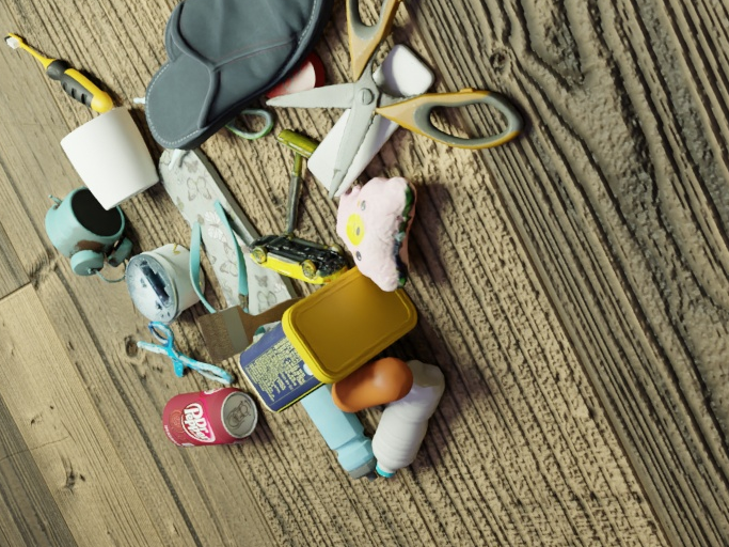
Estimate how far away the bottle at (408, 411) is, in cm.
93.1
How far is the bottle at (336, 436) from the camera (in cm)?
99.9
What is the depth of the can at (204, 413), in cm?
113.2
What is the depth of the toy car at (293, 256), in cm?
94.8
